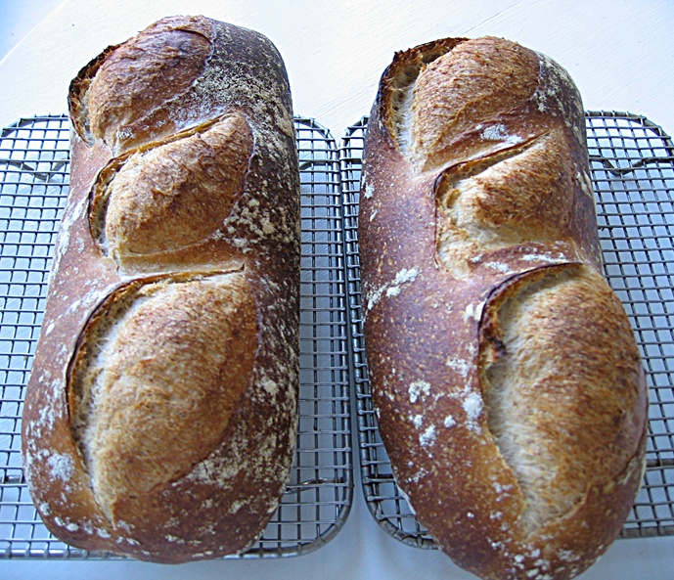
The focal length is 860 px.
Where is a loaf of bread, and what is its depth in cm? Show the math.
Position in the image: (171, 302)
Endpoints: (148, 557), (199, 17)
Size in pixels = √((199 − 148)² + (557 − 17)²) = 542 px
Actual size ≈ 27.0 cm
Depth = focal length × actual size ÷ size in pixels = 860 × 27.0 ÷ 542 = 42.8 cm
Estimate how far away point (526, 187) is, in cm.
43.3
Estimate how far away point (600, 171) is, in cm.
55.3
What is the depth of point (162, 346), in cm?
40.3
